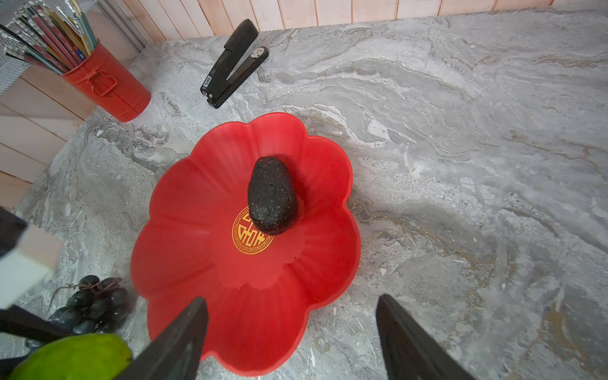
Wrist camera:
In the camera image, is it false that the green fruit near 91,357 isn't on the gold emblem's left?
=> yes
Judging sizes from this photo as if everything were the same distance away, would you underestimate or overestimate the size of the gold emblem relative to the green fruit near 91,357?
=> underestimate
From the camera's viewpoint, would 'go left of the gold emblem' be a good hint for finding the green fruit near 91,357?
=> yes
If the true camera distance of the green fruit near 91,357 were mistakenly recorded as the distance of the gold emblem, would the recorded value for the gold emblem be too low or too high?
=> too low
